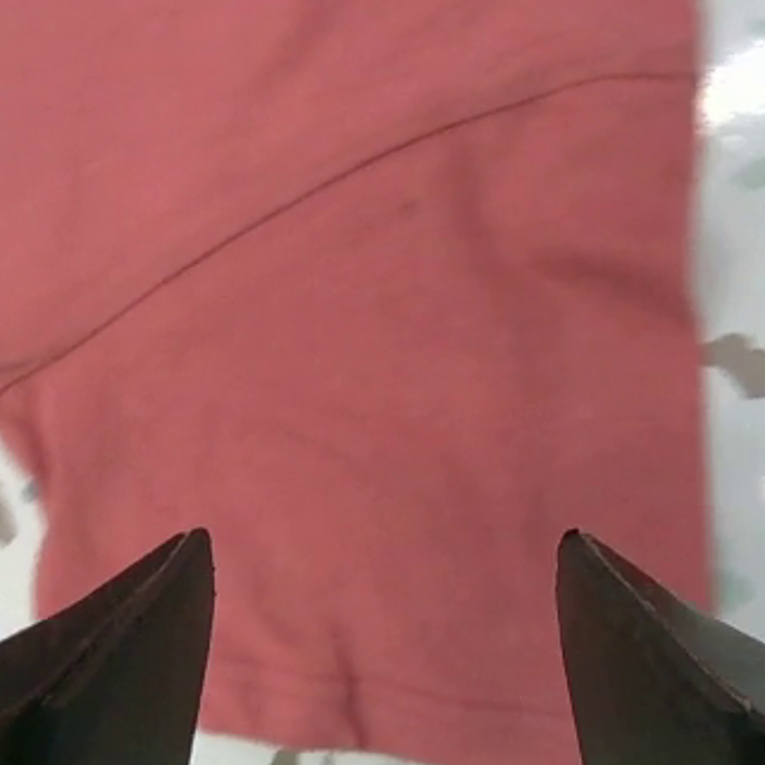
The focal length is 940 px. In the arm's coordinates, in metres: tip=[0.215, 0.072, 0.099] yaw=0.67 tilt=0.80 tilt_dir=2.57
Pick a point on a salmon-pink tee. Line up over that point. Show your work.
Salmon-pink tee: at (258, 179)
Where the gripper would land: (500, 469)
Error right in the picture ≈ -0.063 m
Error up in the picture ≈ 0.073 m
Picture right, in the arm's axes = (cos(yaw), sin(yaw)) = (cos(0.67), sin(0.67)) = (0.784, 0.621)
Picture up, in the arm's axes = (-sin(yaw), cos(yaw)) = (-0.621, 0.784)
Move = error right * picture right + error up * picture up = -0.063 * (0.784, 0.621) + 0.073 * (-0.621, 0.784) = (-0.095, 0.018) m
New position = tip + move = (0.215, 0.072) + (-0.095, 0.018) = (0.120, 0.090) m
Length of the move = sqrt((-0.095)^2 + 0.018^2) = 0.097 m
Lined up before the move (within 0.02 m)? 0.097 >= 0.02, so no
